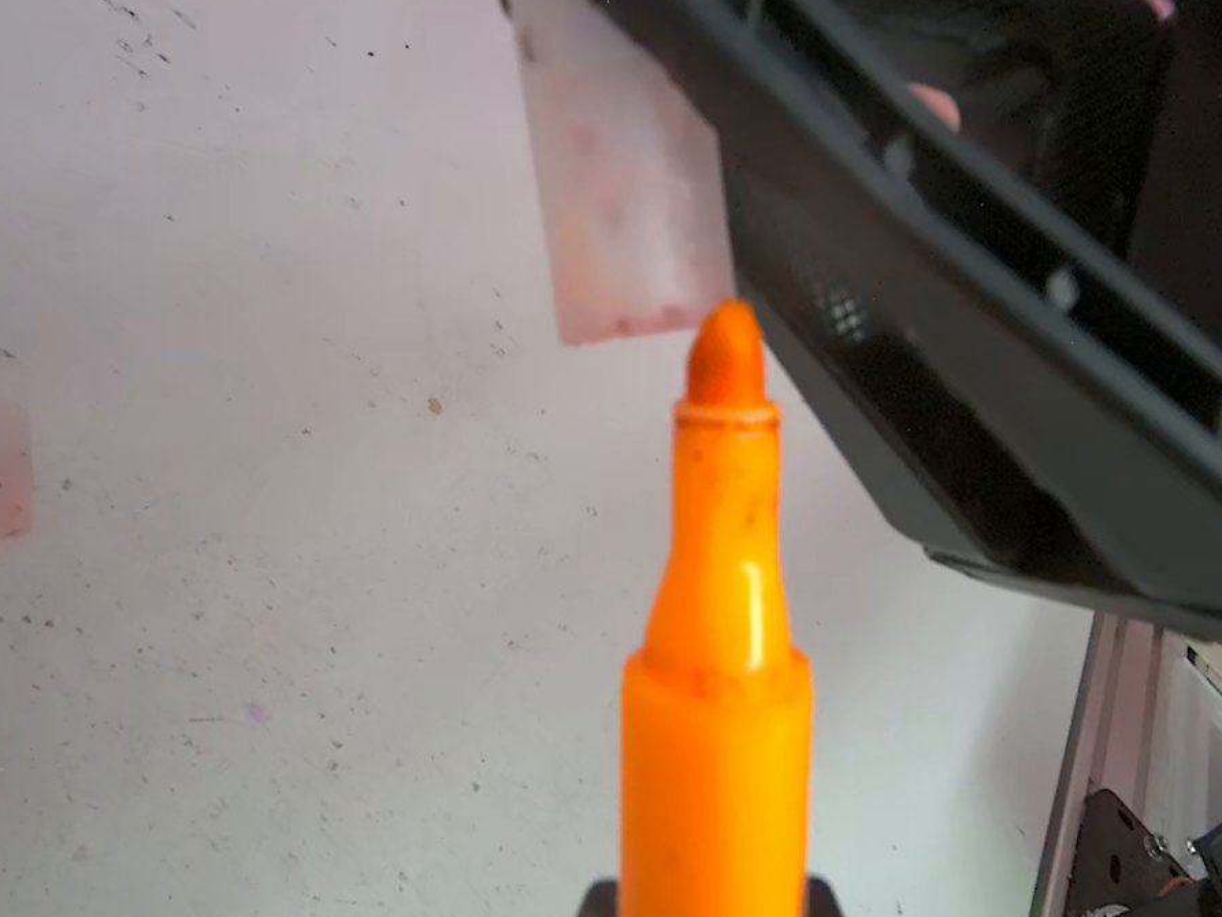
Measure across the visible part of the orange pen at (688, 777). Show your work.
True size: about 1.4 cm
Edge pixels: (623, 776), (806, 780)
Apparent size = sqrt((806 - 623)^2 + (780 - 776)^2) = 183 px
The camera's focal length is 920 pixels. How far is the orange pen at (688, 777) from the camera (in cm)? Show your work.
Depth = focal length * true size / apparent size = 920 * 1.4 / 183 = 7.0 cm
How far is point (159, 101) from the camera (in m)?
0.390
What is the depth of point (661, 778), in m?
0.070
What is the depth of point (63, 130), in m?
0.352
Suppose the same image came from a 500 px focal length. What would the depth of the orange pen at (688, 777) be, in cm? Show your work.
Depth = focal length * true size / apparent size = 500 * 1.4 / 183 = 3.8 cm
